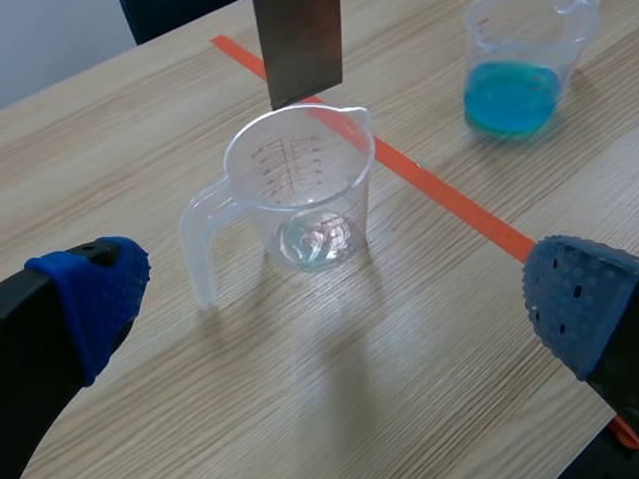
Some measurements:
The depth at the spot at pixel (397,102) is 0.451 m.
The camera sees the spot at pixel (609,339) at a depth of 0.082 m.
Comparing the spot at pixel (540,253) with the spot at pixel (68,180), the nearer to the camera is the spot at pixel (540,253).
In camera coordinates, the spot at pixel (612,321) has a depth of 0.081 m.
